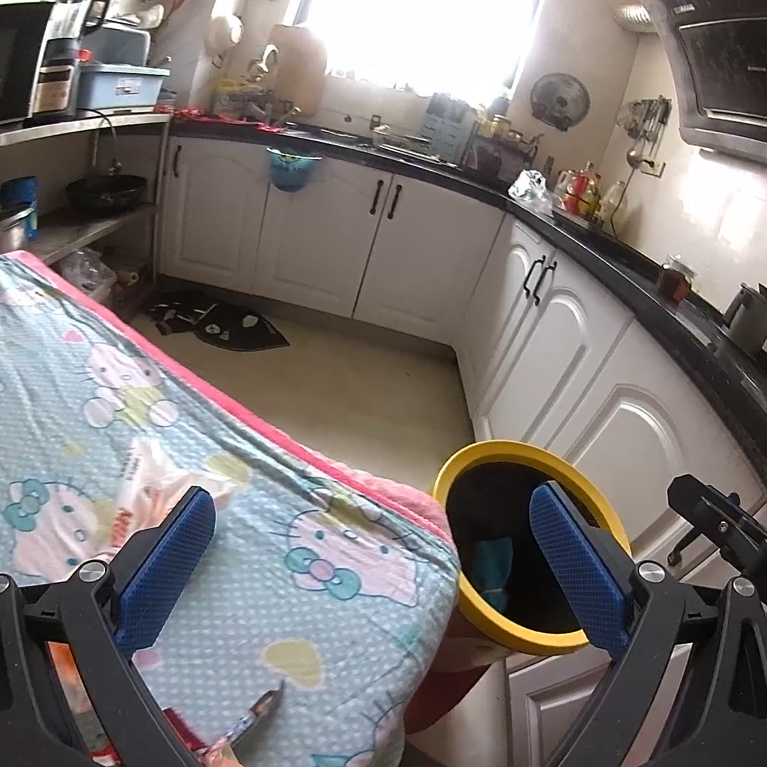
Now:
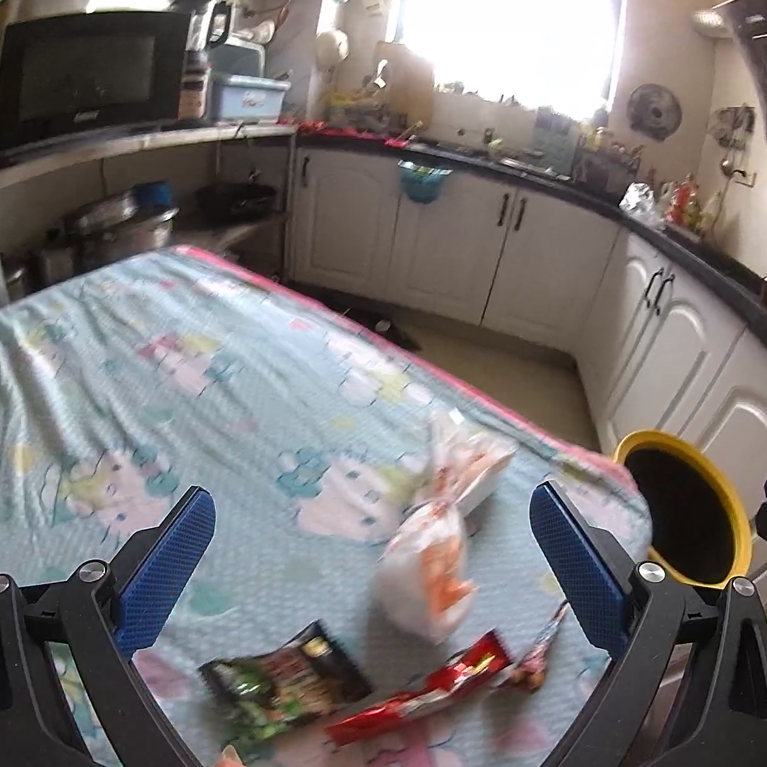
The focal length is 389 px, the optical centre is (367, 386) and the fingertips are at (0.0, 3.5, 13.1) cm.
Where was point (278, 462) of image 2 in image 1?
[8, 492]
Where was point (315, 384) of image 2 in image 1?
[61, 404]
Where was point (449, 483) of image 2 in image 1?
[129, 531]
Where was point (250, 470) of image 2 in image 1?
out of view
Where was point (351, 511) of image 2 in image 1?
[60, 549]
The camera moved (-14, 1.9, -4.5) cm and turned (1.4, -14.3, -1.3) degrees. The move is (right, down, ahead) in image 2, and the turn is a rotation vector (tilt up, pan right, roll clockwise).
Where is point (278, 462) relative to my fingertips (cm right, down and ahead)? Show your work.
In image 1: (8, 492)
Lens distortion: too large to triangulate
Estimated depth ≈ 27.9 cm
Right of the camera ≈ -6.5 cm
Down from the camera ≈ 5.6 cm
Offset = (right, down, depth) − fingertips = (-6.5, 5.6, 27.9) − (0.0, 3.5, 13.1) = (-6.5, 2.1, 14.8) cm
Would closing now pinch that exact spot? no
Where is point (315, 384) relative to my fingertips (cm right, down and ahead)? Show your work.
In image 1: (61, 404)
Lens distortion: too large to triangulate
Estimated depth ≈ 34.9 cm
Right of the camera = (x − centre x) × depth / focal length = (315 − 367) × 34.9 / 389 = -4.7 cm
Down from the camera = (y − centre y) × depth / focal length = (384 − 386) × 34.9 / 389 = -0.2 cm
Offset = (right, down, depth) − fingertips = (-4.7, -0.2, 34.9) − (0.0, 3.5, 13.1) = (-4.7, -3.7, 21.8) cm
Would closing now pinch that exact spot? no
